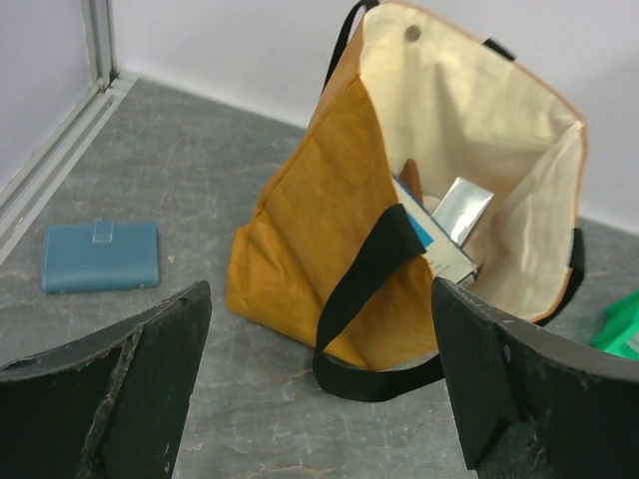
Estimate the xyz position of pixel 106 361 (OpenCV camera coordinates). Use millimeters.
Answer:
(-45, 25, 79)

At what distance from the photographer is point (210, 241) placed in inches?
18.79

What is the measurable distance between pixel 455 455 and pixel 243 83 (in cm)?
62.2

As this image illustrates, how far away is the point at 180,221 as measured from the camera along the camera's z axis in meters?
0.48

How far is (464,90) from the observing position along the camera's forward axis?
1.264 ft

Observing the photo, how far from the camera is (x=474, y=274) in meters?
0.32

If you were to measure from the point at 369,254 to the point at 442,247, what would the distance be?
0.404ft

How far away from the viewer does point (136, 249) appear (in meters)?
0.41

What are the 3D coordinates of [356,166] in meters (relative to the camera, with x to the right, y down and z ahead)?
(0.022, -0.052, 0.276)

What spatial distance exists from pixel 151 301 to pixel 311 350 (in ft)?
0.58

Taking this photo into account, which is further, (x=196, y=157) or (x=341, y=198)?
(x=196, y=157)

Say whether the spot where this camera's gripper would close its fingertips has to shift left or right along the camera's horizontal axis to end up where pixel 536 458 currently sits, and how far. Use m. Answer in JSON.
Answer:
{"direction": "right", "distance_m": 0.043}

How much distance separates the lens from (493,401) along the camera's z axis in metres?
0.10

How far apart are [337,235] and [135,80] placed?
512mm

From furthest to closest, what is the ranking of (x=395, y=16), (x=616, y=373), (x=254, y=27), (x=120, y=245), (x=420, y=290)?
(x=254, y=27)
(x=120, y=245)
(x=395, y=16)
(x=420, y=290)
(x=616, y=373)

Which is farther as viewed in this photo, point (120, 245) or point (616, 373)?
point (120, 245)

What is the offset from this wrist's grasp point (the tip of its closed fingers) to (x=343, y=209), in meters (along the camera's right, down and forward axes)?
(0.016, -0.044, 0.156)

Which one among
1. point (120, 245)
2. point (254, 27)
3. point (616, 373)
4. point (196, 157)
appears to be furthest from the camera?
point (254, 27)

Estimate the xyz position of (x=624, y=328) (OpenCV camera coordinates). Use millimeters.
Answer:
(417, 123, 540)

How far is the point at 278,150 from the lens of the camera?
2.056 feet

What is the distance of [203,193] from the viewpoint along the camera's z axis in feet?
1.71

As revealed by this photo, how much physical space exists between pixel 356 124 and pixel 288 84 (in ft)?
1.45

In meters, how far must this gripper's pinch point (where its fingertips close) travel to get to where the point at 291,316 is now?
0.26

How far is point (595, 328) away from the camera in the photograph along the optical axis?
0.61m

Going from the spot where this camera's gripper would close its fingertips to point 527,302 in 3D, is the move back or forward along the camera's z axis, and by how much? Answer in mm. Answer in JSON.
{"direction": "forward", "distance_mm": 82}

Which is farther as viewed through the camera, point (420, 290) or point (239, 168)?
point (239, 168)
